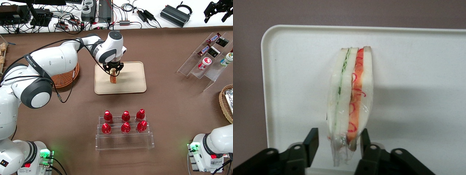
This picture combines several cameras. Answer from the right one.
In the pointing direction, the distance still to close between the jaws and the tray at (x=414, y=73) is 68 mm.
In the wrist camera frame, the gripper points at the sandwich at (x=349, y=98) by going up.
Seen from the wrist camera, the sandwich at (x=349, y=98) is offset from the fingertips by 11 mm to the right.
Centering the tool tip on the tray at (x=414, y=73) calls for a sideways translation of 113 mm to the right.
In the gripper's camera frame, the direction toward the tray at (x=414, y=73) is up.
